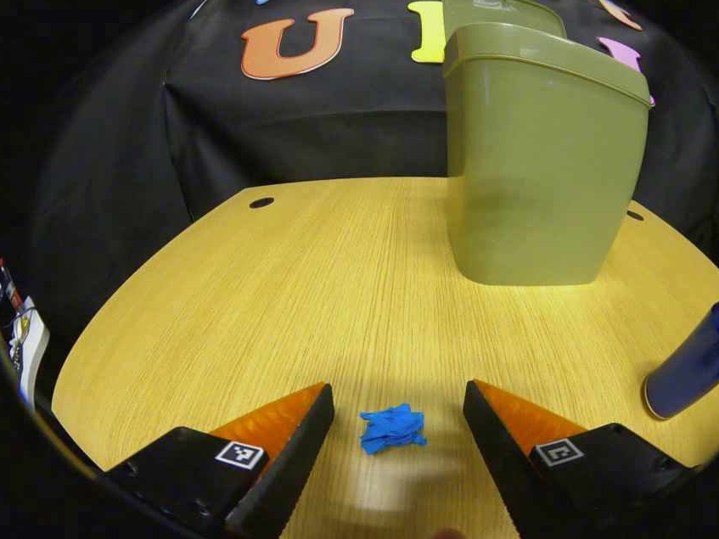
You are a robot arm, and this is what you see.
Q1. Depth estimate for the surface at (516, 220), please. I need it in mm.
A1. 190 mm.

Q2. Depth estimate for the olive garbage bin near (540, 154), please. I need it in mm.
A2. 150 mm.

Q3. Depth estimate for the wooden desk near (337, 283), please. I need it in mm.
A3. 263 mm.

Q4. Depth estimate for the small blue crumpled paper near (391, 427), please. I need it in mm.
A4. 130 mm.

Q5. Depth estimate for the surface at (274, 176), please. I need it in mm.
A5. 647 mm.

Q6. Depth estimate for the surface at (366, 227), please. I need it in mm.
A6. 356 mm.

